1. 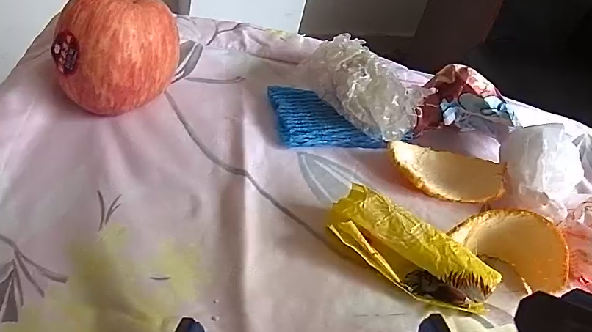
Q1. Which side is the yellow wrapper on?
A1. right

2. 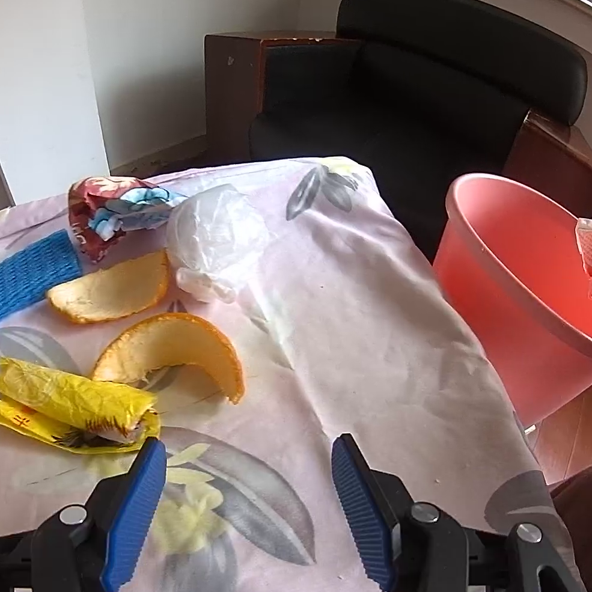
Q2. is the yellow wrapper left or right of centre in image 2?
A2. left

